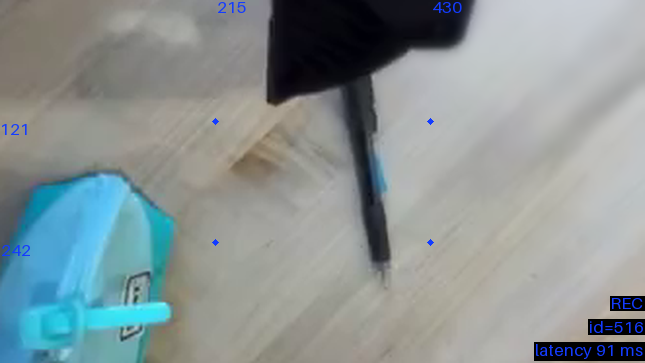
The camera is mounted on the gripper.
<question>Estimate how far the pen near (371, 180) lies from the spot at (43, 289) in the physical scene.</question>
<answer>approx. 7.2 in</answer>
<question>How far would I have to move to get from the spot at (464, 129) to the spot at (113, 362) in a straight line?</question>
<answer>approx. 9.0 in</answer>
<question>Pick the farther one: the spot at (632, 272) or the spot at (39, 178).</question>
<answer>the spot at (632, 272)</answer>
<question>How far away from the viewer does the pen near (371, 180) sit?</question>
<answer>approx. 16.0 in</answer>
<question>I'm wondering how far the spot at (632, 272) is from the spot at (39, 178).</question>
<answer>approx. 14.1 in</answer>
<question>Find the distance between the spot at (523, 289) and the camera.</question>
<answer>approx. 17.7 in</answer>
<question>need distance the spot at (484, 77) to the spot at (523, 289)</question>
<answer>approx. 5.2 in</answer>
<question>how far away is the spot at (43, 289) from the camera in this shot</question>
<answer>approx. 12.4 in</answer>
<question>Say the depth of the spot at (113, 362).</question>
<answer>approx. 13.2 in</answer>
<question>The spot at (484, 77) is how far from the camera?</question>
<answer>approx. 16.3 in</answer>
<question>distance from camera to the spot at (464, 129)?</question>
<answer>approx. 16.5 in</answer>
